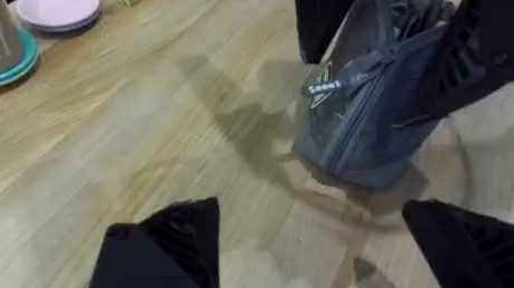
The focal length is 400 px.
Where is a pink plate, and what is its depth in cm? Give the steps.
Location: (59, 2)
Endpoints: (17, 5), (99, 5)
Size in pixels = 99 - 17 = 82 px
Physical size ≈ 7.9 cm
Distance = focal length × physical size / size in pixels = 400 × 7.9 / 82 = 38.5 cm
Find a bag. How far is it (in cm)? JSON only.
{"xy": [351, 140], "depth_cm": 26.5}
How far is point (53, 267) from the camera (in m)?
0.255
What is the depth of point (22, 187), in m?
0.290
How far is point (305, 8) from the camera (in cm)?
26.8
